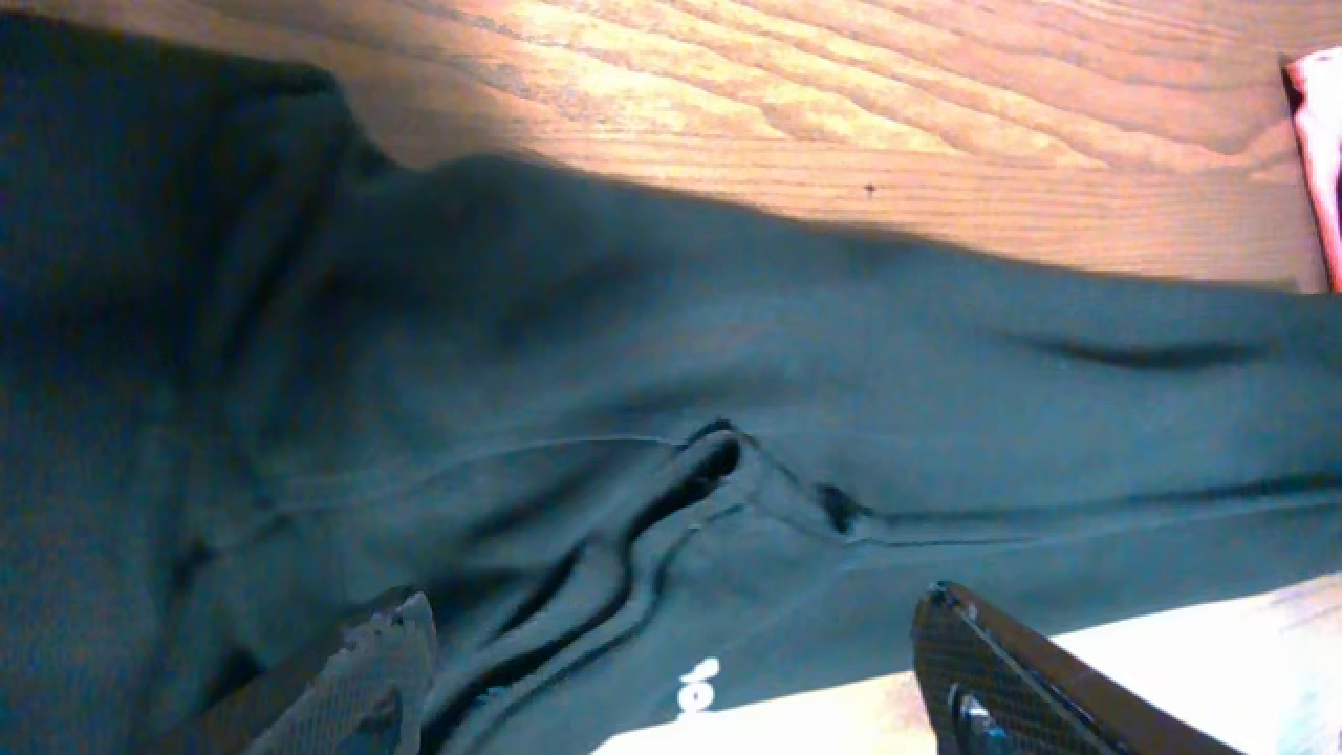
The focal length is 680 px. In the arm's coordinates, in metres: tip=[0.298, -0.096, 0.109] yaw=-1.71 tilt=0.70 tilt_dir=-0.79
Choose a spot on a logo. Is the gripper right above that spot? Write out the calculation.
Logo: at (697, 682)
Going straight down, the gripper lands at: (489, 520)
Gap right in the picture ≈ 0.068 m
Gap up in the picture ≈ -0.056 m
Picture right, in the arm's axes = (cos(yaw), sin(yaw)) = (cos(-1.71), sin(-1.71)) = (-0.139, -0.990)
Picture up, in the arm's axes = (-sin(yaw), cos(yaw)) = (0.990, -0.139)
Move = gap right × picture right + gap up × picture up = 0.068 × (-0.139, -0.990) + (-0.056) × (0.990, -0.139) = (-0.065, -0.060) m
New position = tip + move = (0.298, -0.096) + (-0.065, -0.060) = (0.233, -0.156) m
Length of the move = √((-0.065)² + (-0.060)²) = 0.088 m
Lined up (within 0.02 m)? 0.088 ≥ 0.02, so no
